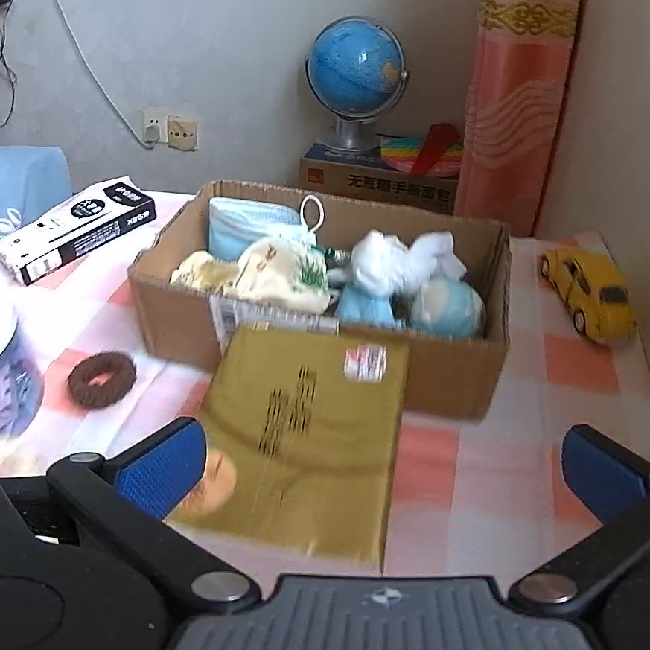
(1) is the globe at column 357, row 74 thinner than 15 inches across
a: No b: Yes
Solution: b
(2) How far is the globe at column 357, row 74 from the yellow toy car at column 593, row 289?
a: 31.3 inches b: 20.7 inches
Solution: a
(3) Which one's further back, the globe at column 357, row 74 or the yellow toy car?
a: the yellow toy car b: the globe
Solution: b
(4) Camera-to-brown cardboard box at column 452, row 377 range?
a: 5.8 inches b: 12.1 inches
Solution: b
